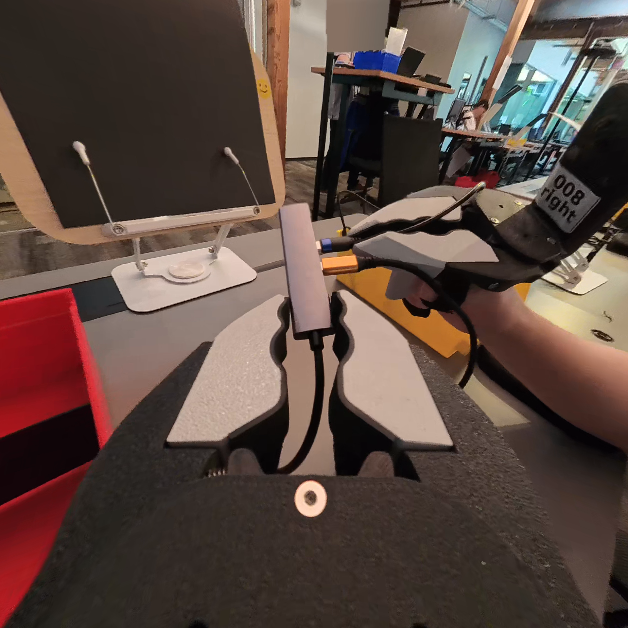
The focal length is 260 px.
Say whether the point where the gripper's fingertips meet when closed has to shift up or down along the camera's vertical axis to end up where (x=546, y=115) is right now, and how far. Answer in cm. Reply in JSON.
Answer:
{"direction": "up", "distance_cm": 355.4}

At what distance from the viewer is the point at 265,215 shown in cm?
45.2

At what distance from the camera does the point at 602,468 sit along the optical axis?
0.303m

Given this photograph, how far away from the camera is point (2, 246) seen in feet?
5.905

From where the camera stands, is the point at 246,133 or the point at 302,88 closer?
the point at 246,133

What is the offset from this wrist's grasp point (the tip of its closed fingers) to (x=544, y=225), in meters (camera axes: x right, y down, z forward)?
(0.171, -0.056, 0.050)

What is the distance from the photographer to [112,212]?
0.319 meters

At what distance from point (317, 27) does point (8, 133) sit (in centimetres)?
589.6

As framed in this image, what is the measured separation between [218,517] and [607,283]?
114.6 cm

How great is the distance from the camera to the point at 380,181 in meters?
1.349

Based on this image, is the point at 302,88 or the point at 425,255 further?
the point at 302,88

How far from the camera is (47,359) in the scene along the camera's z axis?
0.296 meters

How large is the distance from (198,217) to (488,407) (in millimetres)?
471

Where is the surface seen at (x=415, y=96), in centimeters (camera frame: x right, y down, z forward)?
(88.8, -190.4, 231.1)

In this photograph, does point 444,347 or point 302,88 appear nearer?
point 444,347

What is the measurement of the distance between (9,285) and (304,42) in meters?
5.698

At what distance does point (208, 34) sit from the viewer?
35.3 centimetres

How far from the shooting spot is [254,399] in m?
0.073

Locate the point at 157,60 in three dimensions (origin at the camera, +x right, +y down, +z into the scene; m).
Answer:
(-0.192, -0.311, 0.323)

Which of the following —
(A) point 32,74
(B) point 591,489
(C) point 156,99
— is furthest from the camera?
(C) point 156,99

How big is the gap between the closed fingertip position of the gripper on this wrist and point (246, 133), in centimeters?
38.6

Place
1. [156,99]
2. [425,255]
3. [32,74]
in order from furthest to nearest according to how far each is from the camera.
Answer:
1. [156,99]
2. [32,74]
3. [425,255]

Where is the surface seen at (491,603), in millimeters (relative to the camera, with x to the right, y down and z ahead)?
(26, 42, 38)

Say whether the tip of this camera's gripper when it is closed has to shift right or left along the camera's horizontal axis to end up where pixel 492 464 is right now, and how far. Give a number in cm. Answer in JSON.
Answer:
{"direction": "right", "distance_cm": 4.1}

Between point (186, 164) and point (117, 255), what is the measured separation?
1.951m

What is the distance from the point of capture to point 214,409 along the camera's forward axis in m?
0.070

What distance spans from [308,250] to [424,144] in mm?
1635
